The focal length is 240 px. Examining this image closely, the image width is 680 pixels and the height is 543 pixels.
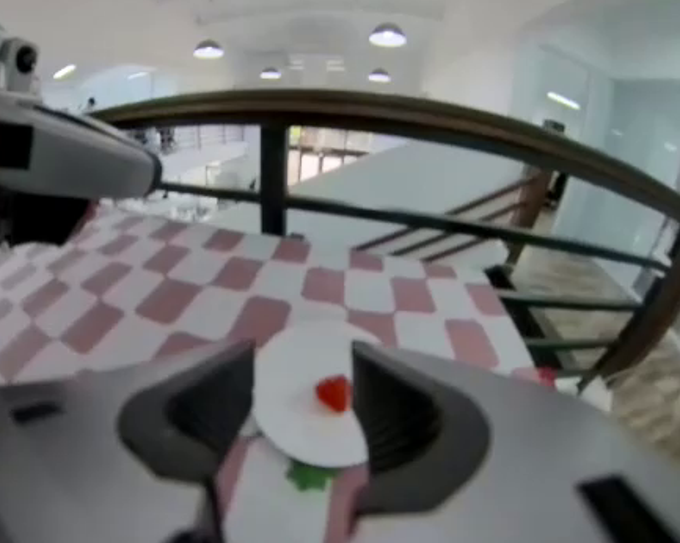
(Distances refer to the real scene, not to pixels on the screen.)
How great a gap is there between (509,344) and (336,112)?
1.502 ft

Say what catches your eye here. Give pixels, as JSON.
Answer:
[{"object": "plate", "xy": [297, 427]}, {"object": "strawberry", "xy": [332, 393]}]

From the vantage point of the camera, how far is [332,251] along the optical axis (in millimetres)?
413

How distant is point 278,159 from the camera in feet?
1.400

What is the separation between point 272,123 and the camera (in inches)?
15.38

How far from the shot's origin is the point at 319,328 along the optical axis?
0.882 feet

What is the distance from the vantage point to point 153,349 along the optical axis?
0.215m

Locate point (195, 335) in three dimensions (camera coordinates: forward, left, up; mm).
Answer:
(244, 164, -80)

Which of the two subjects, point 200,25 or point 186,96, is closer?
point 186,96

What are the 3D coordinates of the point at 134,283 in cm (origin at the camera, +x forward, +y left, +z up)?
(28.2, 31.0, -3.0)

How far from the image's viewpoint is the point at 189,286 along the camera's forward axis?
0.302 metres

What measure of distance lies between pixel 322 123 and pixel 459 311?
40.5 cm

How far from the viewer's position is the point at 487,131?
36.6 centimetres

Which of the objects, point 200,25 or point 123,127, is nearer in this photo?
point 123,127

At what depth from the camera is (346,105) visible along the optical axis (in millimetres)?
367

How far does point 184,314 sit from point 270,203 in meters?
0.306

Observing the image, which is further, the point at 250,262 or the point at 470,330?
the point at 250,262

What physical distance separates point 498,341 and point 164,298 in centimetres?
44.7
